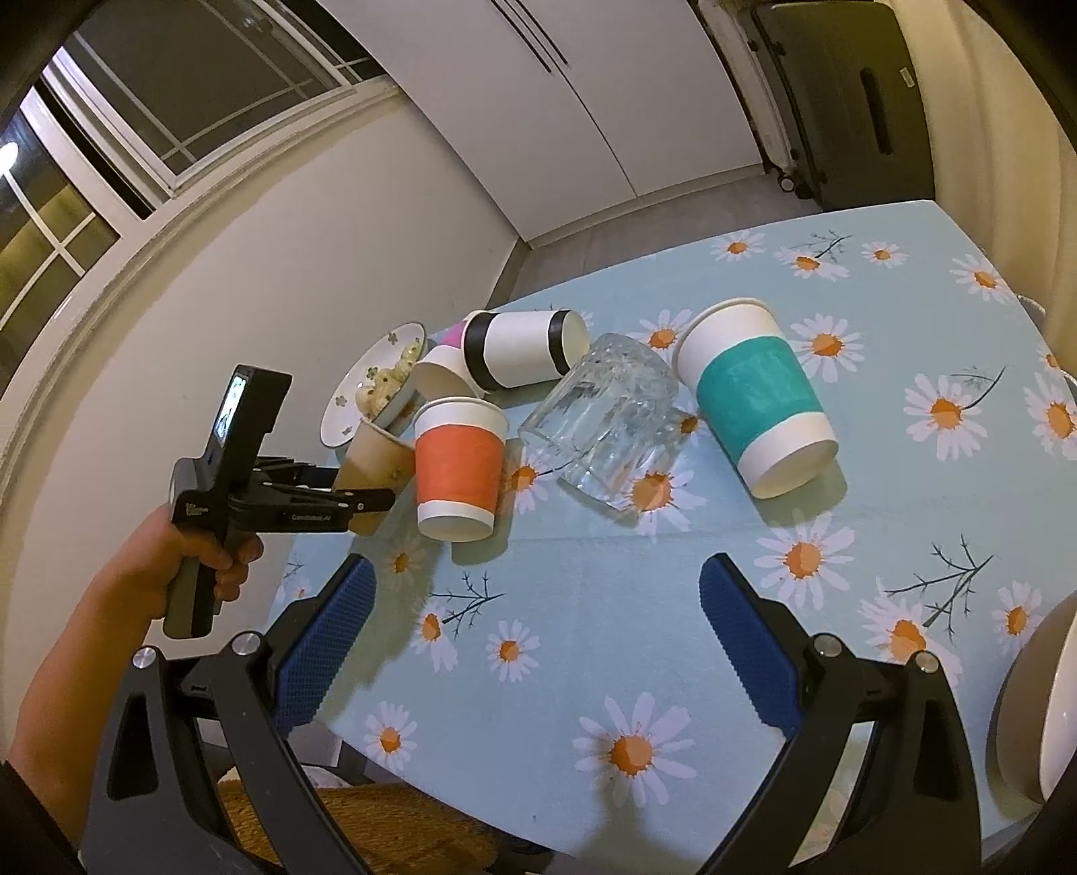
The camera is two hundred twenty-one millimetres above the table.
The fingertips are one hundred fifteen millimetres off the table.
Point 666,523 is zero millimetres above the table.
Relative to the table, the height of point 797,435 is fifty-three millimetres.
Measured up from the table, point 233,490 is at one hundred sixty-five millimetres.
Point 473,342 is sixty-five millimetres above the table.
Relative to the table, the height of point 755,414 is fifty-five millimetres.
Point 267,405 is one hundred seventy-five millimetres above the table.
